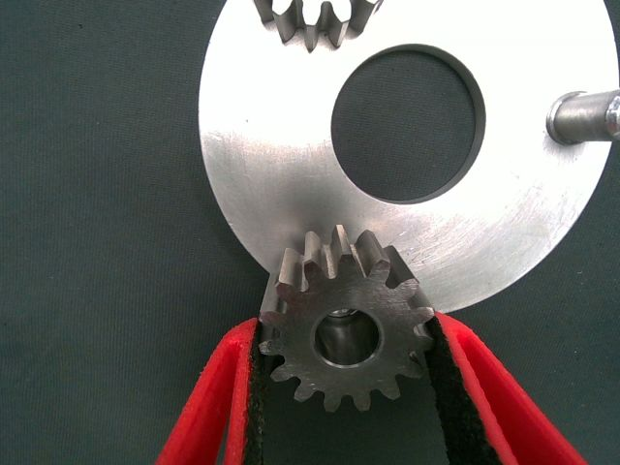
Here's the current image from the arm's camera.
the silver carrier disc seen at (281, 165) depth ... 12.4 cm
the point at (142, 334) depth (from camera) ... 14.7 cm
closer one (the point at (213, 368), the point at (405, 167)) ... the point at (213, 368)
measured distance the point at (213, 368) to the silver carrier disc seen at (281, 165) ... 7.1 cm
